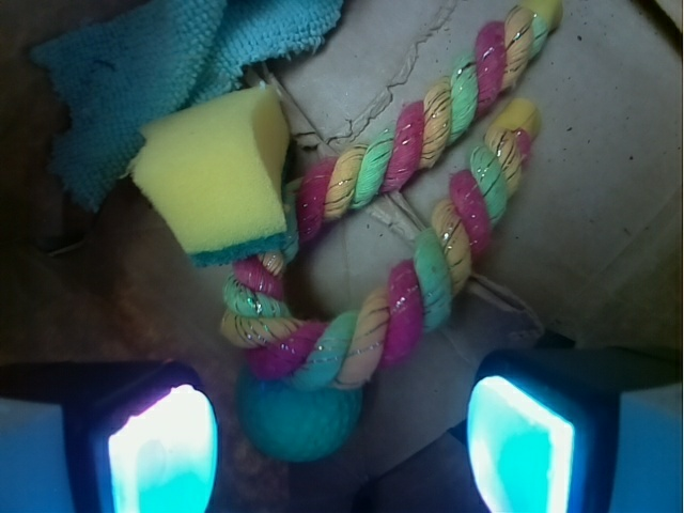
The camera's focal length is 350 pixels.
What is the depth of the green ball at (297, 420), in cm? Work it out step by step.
True size ≈ 3.4 cm
Opposite edges: (238, 409), (351, 430)
Apparent size = √((351 - 238)² + (430 - 409)²) = 115 px
Depth = focal length × true size / apparent size = 350 × 3.4 / 115 = 10.3 cm
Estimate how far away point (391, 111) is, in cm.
11.5
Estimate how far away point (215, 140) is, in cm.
7.2
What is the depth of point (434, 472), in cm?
11.9
